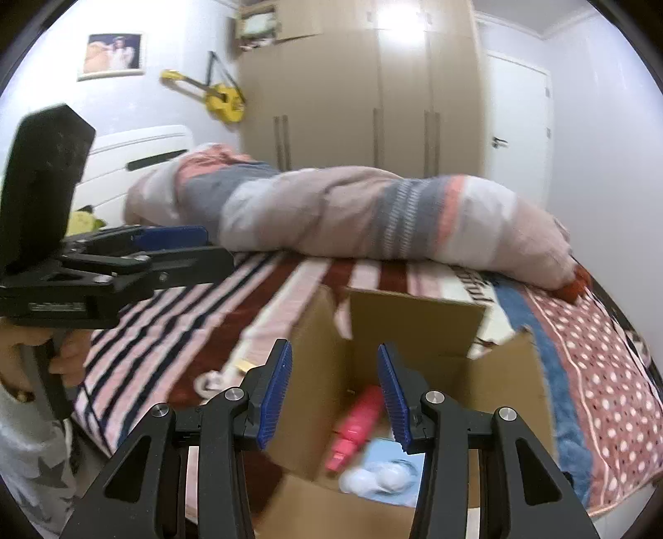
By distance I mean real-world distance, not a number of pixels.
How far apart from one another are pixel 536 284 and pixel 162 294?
3.224 feet

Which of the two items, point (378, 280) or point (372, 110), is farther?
point (372, 110)

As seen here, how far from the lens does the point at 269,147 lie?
202.0 cm

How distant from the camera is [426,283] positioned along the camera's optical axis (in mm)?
556

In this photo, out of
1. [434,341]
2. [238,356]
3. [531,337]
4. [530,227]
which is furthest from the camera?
[530,227]

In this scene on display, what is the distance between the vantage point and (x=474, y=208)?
1.588ft

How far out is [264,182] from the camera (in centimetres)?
71.0

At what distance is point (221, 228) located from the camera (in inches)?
27.12

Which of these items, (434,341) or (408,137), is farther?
(408,137)

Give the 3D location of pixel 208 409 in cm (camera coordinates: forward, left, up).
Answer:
(6.8, 3.9, -4.0)

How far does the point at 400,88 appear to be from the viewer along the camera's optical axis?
151.2cm

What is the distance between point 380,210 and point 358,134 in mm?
1607

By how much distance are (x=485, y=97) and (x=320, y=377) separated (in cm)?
229.1

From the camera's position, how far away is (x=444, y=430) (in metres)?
0.06

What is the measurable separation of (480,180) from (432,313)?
49.9cm

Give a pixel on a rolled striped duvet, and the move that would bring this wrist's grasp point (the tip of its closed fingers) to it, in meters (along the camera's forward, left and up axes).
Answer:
(373, 215), offset (0.455, -0.100, 0.196)

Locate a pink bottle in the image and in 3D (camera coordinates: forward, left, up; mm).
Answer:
[358,423], at (255, -32, -157)

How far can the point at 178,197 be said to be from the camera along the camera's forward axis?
69.3 cm

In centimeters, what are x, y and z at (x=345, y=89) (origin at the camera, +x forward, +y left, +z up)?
(162.0, -12.0, 155.1)
